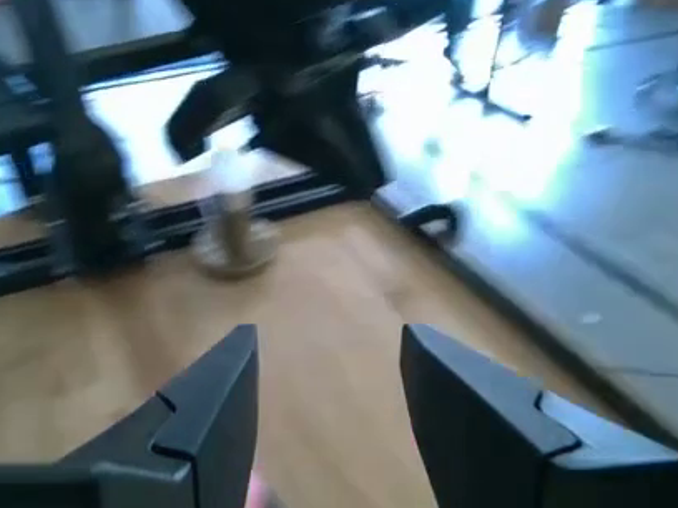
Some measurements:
Which sits closer to the camera, the point at (50, 143) or the point at (451, 356), in this frame? Return JSON.
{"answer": "point at (451, 356)"}
I'm trying to tell which is farther from the camera, the point at (165, 468) or the point at (75, 342). Return JSON.
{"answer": "point at (75, 342)"}
Camera distance of the point at (545, 113) in millimeters? Return JSON.
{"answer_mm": 3238}
Find the real distance, not the image one, between the point at (451, 356) and the point at (75, 342). Give it in millimeters. Return JSON.
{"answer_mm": 538}
What is the depth value of the point at (426, 93) in millimeters? Return JSON.
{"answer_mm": 3471}
What's the distance between the point at (630, 125) and the point at (545, 113) in millimeters? Return JSON.
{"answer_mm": 437}
If you measured straight from the point at (50, 143) to the point at (426, 93) with a ruler, what would you get in millimeters? Return JSON.
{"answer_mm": 3181}
Give me the range from the camera to the point at (630, 125). Give it in millimeters. Return JSON.
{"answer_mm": 3098}
